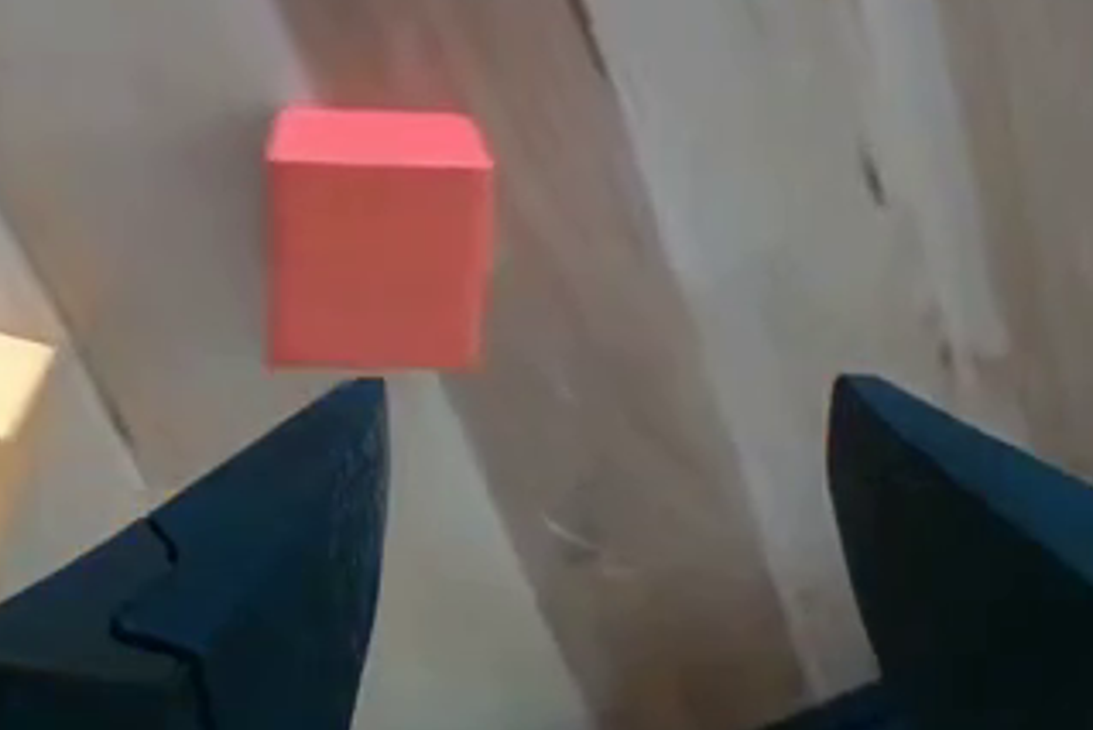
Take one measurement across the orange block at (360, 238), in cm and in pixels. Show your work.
Actual span ≈ 2.9 cm
Edge pixels: (268, 238), (491, 238)
Span in the image = 491 - 268 = 223 px
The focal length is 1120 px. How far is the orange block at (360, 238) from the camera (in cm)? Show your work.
Depth = focal length * actual span / span in the image = 1120 * 2.9 / 223 = 14.6 cm
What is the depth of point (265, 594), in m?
0.07
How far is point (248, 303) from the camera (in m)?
0.17
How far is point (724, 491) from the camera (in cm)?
19.8
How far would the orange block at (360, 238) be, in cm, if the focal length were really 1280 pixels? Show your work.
Depth = focal length * actual span / span in the image = 1280 * 2.9 / 223 = 16.6 cm
